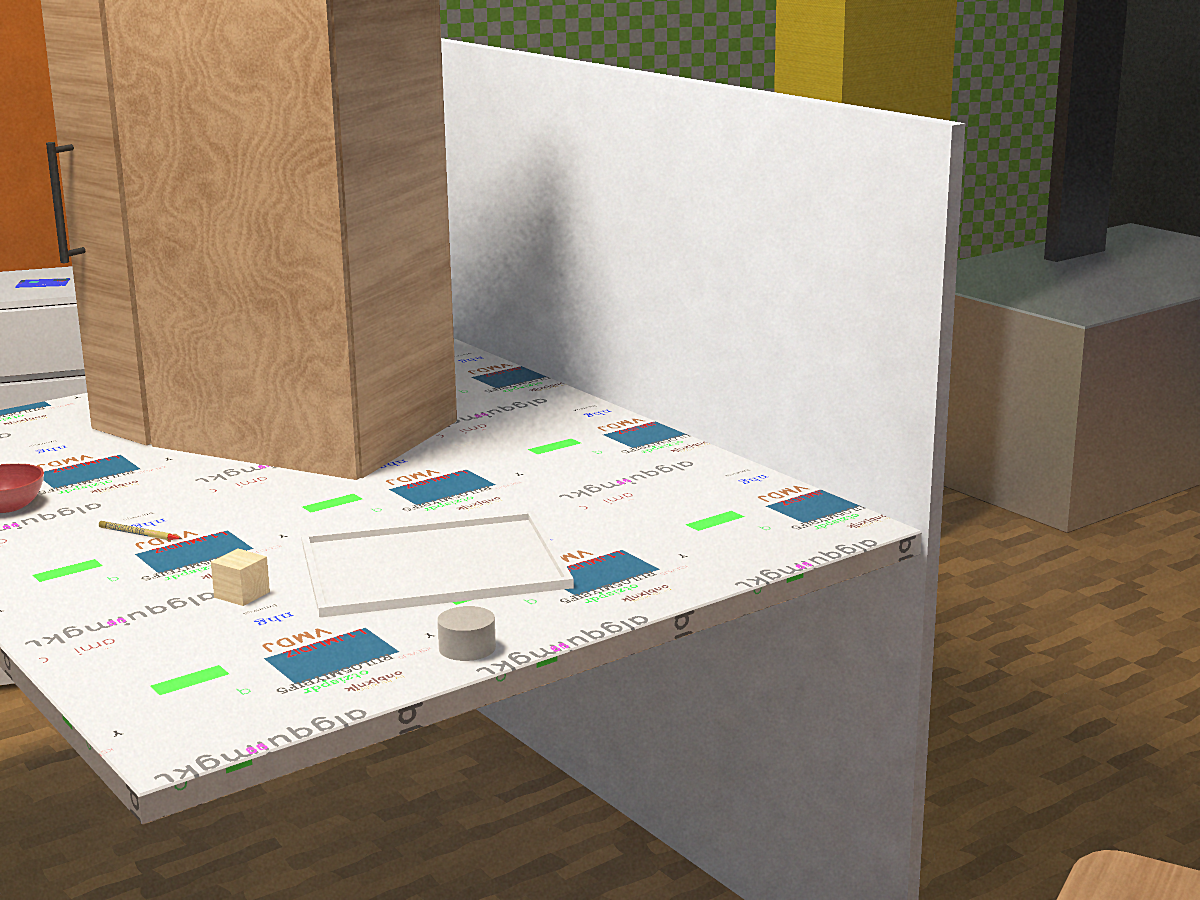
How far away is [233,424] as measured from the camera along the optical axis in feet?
7.107

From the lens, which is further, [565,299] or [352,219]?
[565,299]

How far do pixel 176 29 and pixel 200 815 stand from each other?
120.2cm

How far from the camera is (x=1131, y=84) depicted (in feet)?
16.251

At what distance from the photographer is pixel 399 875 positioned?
244.1 cm

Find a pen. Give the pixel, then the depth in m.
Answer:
(138, 530), 1.950 m

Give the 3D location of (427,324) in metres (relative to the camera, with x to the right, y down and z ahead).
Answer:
(-0.222, -0.162, 2.212)

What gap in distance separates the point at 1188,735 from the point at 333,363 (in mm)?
1572

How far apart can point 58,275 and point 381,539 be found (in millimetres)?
1419

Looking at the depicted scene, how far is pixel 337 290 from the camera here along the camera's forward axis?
2.034 metres

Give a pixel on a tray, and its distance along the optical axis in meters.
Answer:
(432, 563), 1.861 meters

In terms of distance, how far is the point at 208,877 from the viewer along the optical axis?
2.442 meters

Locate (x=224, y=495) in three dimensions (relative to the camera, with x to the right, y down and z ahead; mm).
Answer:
(-452, 55, 2068)

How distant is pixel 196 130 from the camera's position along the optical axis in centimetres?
204.7

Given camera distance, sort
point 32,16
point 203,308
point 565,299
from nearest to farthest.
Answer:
point 203,308
point 565,299
point 32,16

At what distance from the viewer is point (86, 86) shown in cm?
210.2

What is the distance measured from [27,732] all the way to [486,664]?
149.0 cm

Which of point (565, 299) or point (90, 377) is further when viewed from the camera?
point (565, 299)

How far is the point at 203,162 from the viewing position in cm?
205.8
